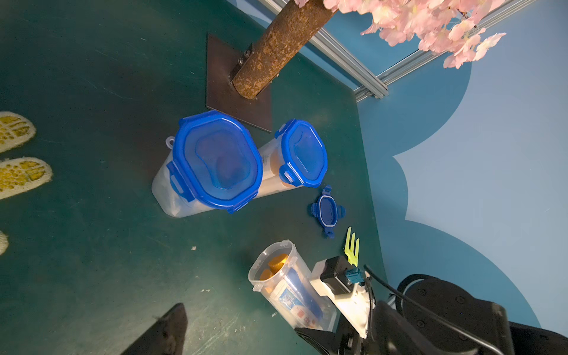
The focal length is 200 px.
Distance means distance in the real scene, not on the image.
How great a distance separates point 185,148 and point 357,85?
28.93 inches

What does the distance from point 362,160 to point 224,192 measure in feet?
2.08

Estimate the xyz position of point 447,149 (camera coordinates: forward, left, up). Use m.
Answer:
(0.584, -0.492, 0.120)

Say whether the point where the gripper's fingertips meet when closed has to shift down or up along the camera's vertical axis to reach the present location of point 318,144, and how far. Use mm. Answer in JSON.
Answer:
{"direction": "up", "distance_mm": 115}

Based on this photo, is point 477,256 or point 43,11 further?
point 477,256

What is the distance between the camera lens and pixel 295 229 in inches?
16.94

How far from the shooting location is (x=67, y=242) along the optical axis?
0.21 metres

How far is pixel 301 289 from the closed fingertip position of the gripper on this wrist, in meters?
0.19

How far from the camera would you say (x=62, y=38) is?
0.23m

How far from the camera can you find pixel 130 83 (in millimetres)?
267

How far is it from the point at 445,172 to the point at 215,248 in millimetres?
666

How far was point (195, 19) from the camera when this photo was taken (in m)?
0.35

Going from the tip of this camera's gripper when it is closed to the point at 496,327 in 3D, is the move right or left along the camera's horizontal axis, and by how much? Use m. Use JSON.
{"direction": "right", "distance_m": 0.183}

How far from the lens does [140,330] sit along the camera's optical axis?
0.24 meters

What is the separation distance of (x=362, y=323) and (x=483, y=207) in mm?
553

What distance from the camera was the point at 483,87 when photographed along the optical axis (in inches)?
20.88

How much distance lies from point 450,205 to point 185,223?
0.70 metres

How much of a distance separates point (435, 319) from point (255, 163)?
215mm

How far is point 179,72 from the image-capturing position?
1.025 ft

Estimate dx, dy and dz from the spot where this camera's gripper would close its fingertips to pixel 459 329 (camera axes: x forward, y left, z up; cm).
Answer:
(7.3, -15.3, -5.7)

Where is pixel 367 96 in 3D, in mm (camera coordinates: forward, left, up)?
(730, -323, 332)

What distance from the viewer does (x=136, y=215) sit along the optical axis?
250 millimetres

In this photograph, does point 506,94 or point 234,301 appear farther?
point 506,94

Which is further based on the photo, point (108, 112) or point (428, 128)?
point (428, 128)

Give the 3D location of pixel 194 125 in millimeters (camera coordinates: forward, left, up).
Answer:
(169, 73, 54)
